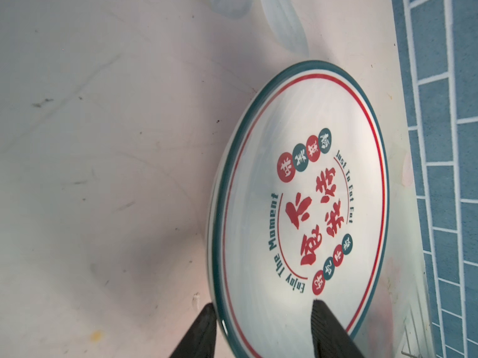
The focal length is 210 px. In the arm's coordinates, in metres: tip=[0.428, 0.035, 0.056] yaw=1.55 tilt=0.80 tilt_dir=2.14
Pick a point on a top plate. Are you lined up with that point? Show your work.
Top plate: at (300, 201)
Spot straight below the gripper: (235, 291)
Error right in the image ≈ 0.069 m
Error up in the image ≈ 0.037 m
Image right, in the arm's axes = (cos(yaw), sin(yaw)) = (cos(1.55), sin(1.55)) = (0.021, 1.000)
Image up, in the arm's axes = (-sin(yaw), cos(yaw)) = (-1.000, 0.021)
Move = error right · image right + error up · image up = 0.069 · (0.021, 1.000) + 0.037 · (-1.000, 0.021) = (-0.036, 0.070) m
Goal = tip + move = (0.428, 0.035) + (-0.036, 0.070) = (0.392, 0.105) m
Length of the move = √((-0.036)² + 0.070²) = 0.079 m
Lined up (within 0.02 m)? 0.079 ≥ 0.02, so no
